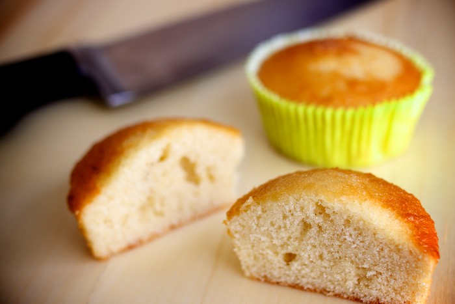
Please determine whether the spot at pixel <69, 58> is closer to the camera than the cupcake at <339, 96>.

no

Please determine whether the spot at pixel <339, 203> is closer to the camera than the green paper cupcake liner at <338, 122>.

yes

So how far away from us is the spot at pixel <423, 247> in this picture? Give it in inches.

7.5 inches

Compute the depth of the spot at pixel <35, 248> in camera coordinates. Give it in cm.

23.3 centimetres

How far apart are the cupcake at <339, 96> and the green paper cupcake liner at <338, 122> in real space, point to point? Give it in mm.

10 millimetres

